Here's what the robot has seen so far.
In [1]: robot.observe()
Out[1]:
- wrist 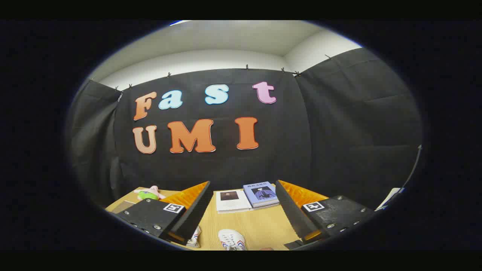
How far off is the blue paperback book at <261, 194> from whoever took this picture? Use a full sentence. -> The blue paperback book at <261, 194> lies at roughly 0.520 m from the camera.
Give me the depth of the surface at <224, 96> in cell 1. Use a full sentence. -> By my estimate, the surface at <224, 96> in cell 1 is 0.787 m from the camera.
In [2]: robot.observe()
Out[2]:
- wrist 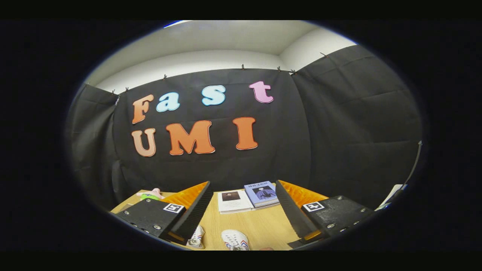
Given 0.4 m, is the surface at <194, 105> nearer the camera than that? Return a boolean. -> False
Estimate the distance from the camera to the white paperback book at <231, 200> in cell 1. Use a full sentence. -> The white paperback book at <231, 200> in cell 1 lies at roughly 0.520 m from the camera.
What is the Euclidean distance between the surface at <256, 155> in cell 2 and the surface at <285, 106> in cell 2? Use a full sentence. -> The real-world distance between the surface at <256, 155> in cell 2 and the surface at <285, 106> in cell 2 is approximately 0.529 m.
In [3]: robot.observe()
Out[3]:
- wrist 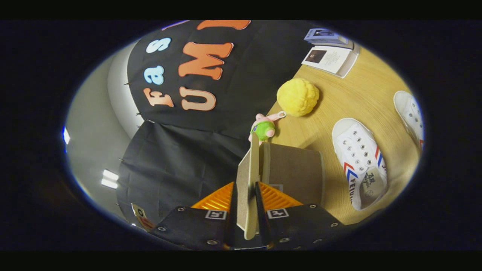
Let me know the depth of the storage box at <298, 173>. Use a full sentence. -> The range from the camera to the storage box at <298, 173> is 0.152 m.
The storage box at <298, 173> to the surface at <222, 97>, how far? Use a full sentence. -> The vector from the storage box at <298, 173> to the surface at <222, 97> has a length of 0.657 m.
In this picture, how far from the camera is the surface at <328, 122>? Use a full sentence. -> The distance from the camera to the surface at <328, 122> is 0.183 m.
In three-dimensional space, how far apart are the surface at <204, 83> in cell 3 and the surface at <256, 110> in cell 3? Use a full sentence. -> The surface at <256, 110> in cell 3 lies at a distance from the surface at <204, 83> in cell 3 of about 0.413 m.
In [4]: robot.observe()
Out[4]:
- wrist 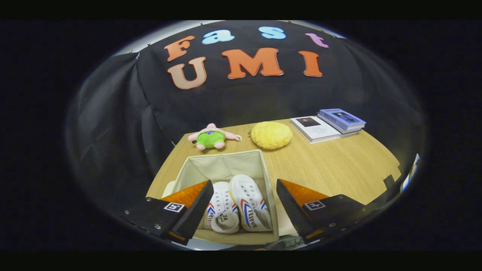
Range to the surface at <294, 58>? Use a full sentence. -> The z-distance from the camera to the surface at <294, 58> is 0.480 m.
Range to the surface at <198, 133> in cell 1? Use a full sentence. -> The camera is separated from the surface at <198, 133> in cell 1 by 0.719 m.
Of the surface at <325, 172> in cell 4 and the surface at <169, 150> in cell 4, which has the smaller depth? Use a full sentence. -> Of the surface at <169, 150> in cell 4 and the surface at <325, 172> in cell 4, the one nearer the lens is the surface at <325, 172> in cell 4.
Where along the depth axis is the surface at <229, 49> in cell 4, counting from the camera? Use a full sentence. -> Along the camera's viewing axis, the surface at <229, 49> in cell 4 is 0.464 m out.
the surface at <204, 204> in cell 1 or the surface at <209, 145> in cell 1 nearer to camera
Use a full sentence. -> Of the surface at <204, 204> in cell 1 and the surface at <209, 145> in cell 1, the camera is closer to the surface at <204, 204> in cell 1.
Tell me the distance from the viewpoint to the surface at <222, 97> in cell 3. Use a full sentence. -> Measured from the camera, the surface at <222, 97> in cell 3 is 0.687 m away.
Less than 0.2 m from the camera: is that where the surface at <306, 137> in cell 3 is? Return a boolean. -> False
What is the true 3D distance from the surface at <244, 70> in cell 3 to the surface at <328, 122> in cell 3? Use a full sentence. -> distance from the surface at <244, 70> in cell 3 to the surface at <328, 122> in cell 3 is roughly 0.507 m
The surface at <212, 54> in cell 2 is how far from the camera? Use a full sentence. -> The range from the camera to the surface at <212, 54> in cell 2 is 1.387 m.
